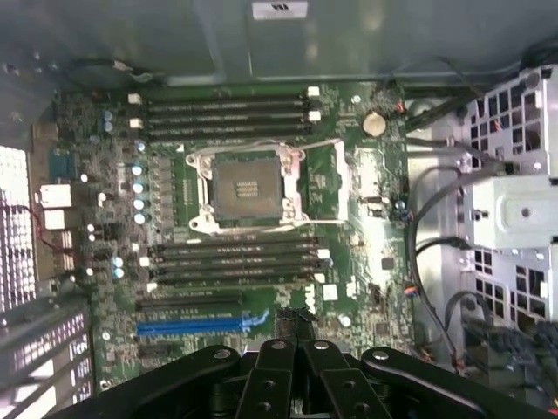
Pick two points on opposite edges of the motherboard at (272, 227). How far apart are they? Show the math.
Physical size ≈ 29.0 cm
Edges: (65, 243), (409, 218)
Apparent size = √((409 - 65)² + (243 - 218)²) = 345 px
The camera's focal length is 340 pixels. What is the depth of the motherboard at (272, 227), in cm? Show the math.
Distance from the camera = focal length · physical size / apparent size = 340 · 29.0 / 345 = 28.6 cm
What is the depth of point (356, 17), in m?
0.200
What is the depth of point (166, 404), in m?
0.084
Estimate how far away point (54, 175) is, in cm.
28.4
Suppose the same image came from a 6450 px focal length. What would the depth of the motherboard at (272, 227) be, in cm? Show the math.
Distance from the camera = focal length · physical size / apparent size = 6450 · 29.0 / 345 = 542.2 cm
